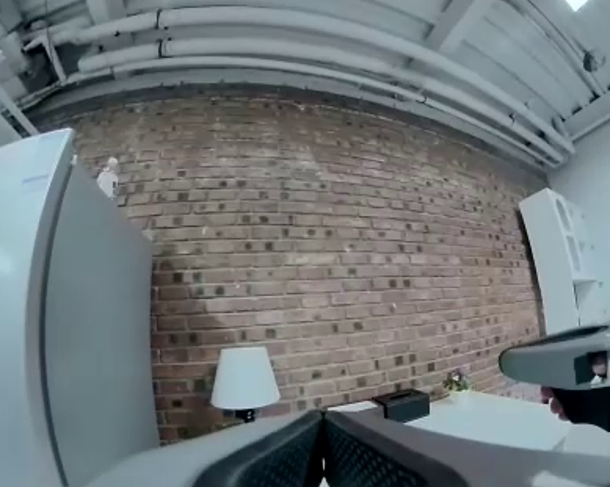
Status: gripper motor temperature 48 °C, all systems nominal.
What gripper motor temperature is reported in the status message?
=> The reported gripper motor temperature is 48 °C.
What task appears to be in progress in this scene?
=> The exact task is unclear, but a gripper appears to be positioned at or near a white surface in a furnished room.
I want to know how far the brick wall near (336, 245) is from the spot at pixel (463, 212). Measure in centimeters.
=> Approximately 91.7 cm.
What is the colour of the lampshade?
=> The lampshade is white.
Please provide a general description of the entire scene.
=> The photo shows an indoor room with a large brick wall beneath a white ceiling with exposed pipes. A tall pale appliance or cabinet stands on the left, and a lamp, a dark box and a small plant are visible along the lower part of the view. A white cabinet is on the right, and dark gripper fingers appear at the bottom edge.
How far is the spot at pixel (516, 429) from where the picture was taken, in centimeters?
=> About 44.2 cm from the camera.
